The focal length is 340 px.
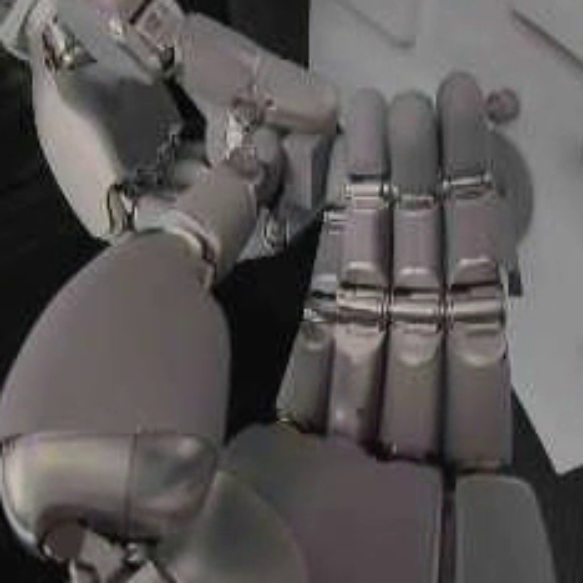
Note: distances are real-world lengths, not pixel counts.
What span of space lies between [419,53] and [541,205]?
0.11 metres

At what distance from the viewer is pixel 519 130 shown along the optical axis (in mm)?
150

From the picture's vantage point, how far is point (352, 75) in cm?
27.6

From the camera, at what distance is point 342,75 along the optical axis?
29.1 cm

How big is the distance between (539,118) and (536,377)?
13.2cm

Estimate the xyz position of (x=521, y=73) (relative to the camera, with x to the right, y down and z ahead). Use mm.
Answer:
(118, -82, 134)

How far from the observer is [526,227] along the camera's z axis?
167 mm

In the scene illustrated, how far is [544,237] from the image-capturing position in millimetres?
158

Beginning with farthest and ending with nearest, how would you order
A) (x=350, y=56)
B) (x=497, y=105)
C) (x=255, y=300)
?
1. (x=255, y=300)
2. (x=350, y=56)
3. (x=497, y=105)

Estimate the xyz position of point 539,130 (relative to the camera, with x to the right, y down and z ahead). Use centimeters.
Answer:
(12.7, -6.0, 13.8)

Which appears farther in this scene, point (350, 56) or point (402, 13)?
point (350, 56)

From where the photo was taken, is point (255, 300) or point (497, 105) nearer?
point (497, 105)

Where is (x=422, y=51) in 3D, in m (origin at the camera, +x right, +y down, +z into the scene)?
(0.089, -0.123, 0.191)

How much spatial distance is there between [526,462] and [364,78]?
27.9cm

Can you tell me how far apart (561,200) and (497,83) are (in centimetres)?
6.0

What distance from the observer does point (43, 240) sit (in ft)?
2.98

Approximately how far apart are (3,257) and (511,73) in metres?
1.30

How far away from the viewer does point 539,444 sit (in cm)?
20.4

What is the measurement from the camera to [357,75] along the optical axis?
0.885 ft

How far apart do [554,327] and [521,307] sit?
0.03 m

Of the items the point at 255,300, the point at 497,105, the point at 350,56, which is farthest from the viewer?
the point at 255,300

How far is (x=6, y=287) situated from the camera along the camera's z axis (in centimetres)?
81.6

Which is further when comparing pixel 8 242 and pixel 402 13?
pixel 8 242
